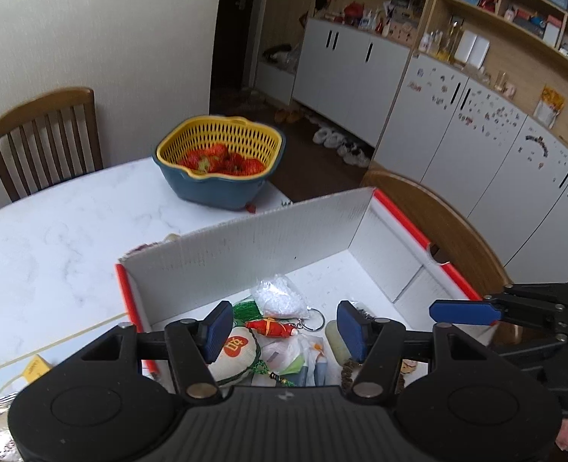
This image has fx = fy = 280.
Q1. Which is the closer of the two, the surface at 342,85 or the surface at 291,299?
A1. The surface at 291,299.

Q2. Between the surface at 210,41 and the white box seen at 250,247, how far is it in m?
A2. 1.10 m.

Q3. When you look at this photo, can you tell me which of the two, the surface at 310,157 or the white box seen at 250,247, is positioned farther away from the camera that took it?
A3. The surface at 310,157.

